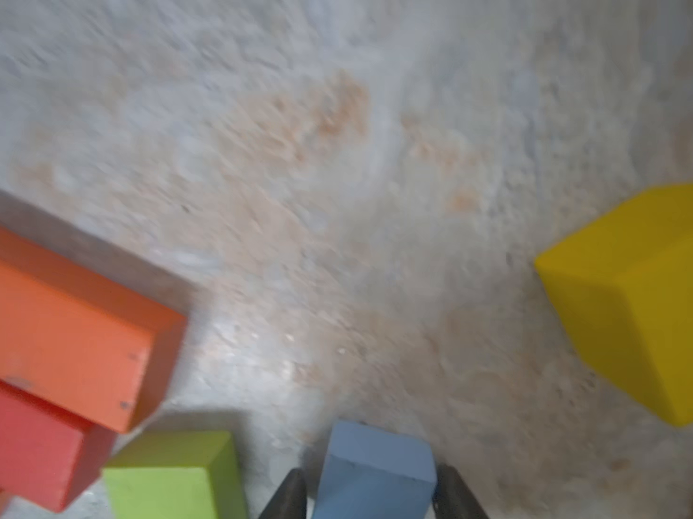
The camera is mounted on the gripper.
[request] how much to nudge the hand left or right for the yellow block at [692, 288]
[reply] Close to 5.2 cm right.
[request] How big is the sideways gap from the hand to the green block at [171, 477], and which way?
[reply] Something like 5.5 cm left.
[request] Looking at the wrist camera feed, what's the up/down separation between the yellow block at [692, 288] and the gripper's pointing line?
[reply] Move 6.6 cm up.
